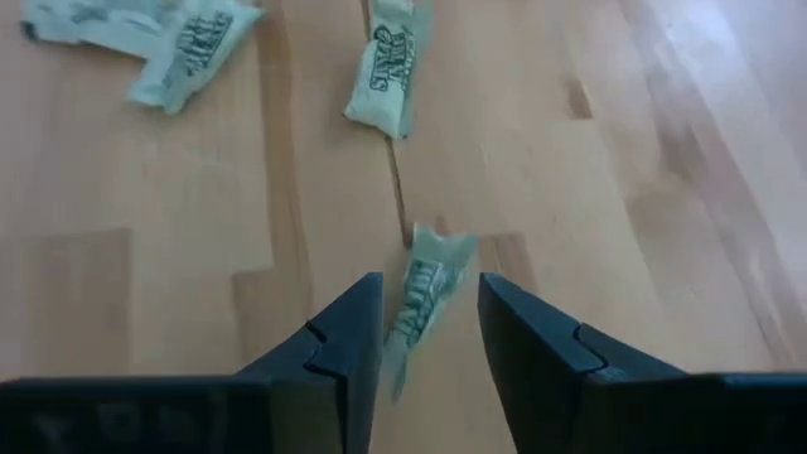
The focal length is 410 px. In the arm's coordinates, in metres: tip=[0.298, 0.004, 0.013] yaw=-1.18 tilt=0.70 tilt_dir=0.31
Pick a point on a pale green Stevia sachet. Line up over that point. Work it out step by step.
Pale green Stevia sachet: at (441, 252)
Going straight down, the gripper lands at: (431, 306)
Gap right in the picture ≈ 0.004 m
Gap up in the picture ≈ 0.018 m
Picture right, in the arm's axes = (cos(yaw), sin(yaw)) = (cos(-1.18), sin(-1.18)) = (0.381, -0.925)
Picture up, in the arm's axes = (-sin(yaw), cos(yaw)) = (0.925, 0.381)
Move = gap right * picture right + gap up * picture up = 0.004 * (0.381, -0.925) + 0.018 * (0.925, 0.381) = (0.018, 0.003) m
Target = tip + move = (0.298, 0.004) + (0.018, 0.003) = (0.316, 0.007) m
Length of the move = sqrt(0.018^2 + 0.003^2) = 0.018 m
Lined up already (within 0.02 m)? 0.018 < 0.02, so yes
